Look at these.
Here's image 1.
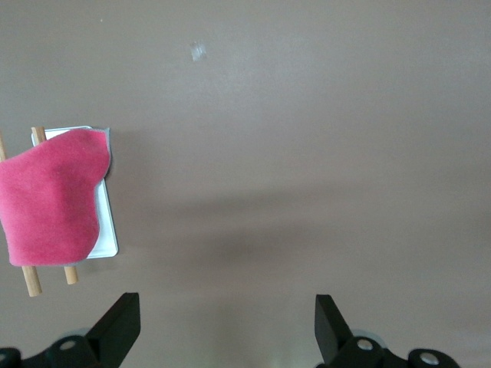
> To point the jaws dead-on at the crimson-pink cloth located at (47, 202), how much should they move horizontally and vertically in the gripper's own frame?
left: 27.3 cm, then up: 1.9 cm
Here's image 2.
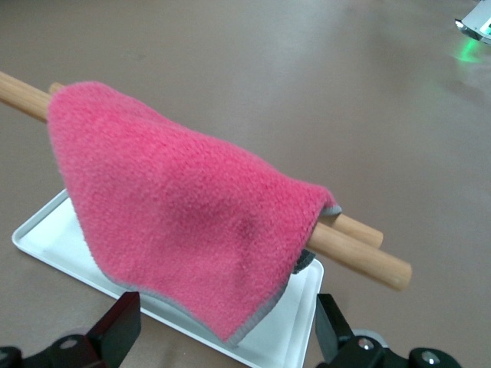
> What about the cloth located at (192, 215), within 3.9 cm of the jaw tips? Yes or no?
no
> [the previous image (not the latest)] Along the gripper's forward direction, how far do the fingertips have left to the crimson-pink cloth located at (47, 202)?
25.3 cm
